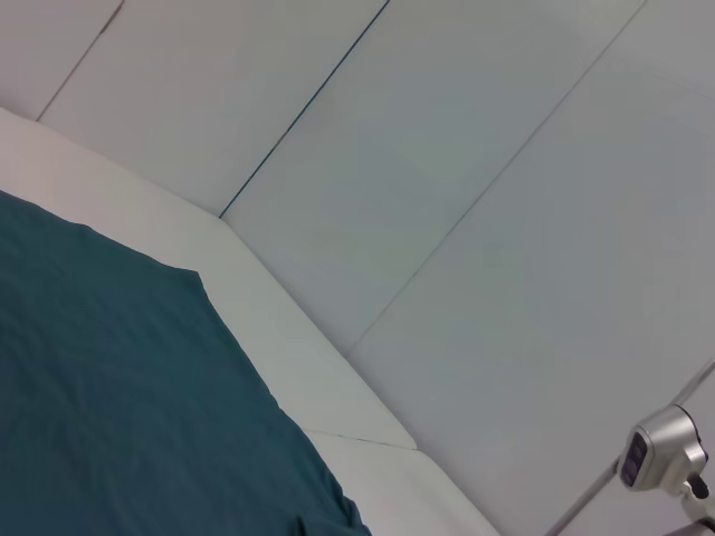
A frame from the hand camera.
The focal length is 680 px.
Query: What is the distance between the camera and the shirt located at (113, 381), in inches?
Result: 19.9 in.
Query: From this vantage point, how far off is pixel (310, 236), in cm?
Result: 111.5 cm.
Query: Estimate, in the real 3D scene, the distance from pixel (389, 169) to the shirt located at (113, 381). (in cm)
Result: 65.3 cm.
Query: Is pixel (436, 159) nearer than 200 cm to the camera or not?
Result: Yes.
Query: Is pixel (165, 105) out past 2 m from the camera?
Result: No.
